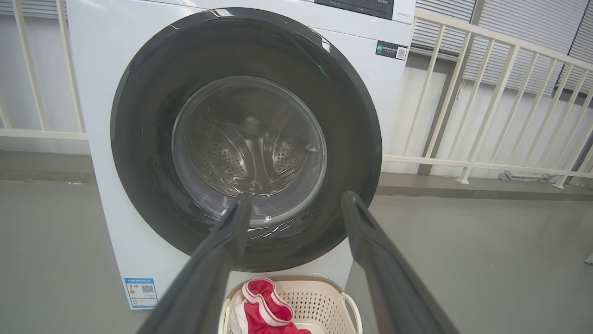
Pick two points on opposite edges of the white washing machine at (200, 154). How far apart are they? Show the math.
Real span ≈ 53.4 cm
Edges: (91, 154), (381, 154)
Apparent span = 381 − 91 = 290 px
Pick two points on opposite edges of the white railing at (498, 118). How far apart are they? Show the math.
Real span ≈ 87.7 cm
Edges: (487, 169), (516, 38)
Apparent span = √((516 − 487)² + (169 − 38)²) = 134 px
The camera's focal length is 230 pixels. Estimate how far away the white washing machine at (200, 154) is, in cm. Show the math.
Depth = focal length × real span / apparent span = 230 × 53.4 / 290 = 42.4 cm
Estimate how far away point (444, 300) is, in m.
0.712
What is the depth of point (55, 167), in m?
1.069
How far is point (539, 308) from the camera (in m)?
0.715
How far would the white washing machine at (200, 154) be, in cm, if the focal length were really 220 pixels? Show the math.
Depth = focal length × real span / apparent span = 220 × 53.4 / 290 = 40.5 cm
